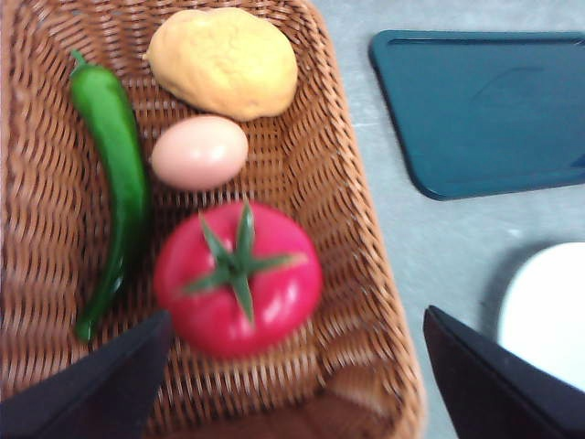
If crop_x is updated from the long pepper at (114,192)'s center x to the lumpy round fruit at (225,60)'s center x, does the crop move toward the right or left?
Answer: right
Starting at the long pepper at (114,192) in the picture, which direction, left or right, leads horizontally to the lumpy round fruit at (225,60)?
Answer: right
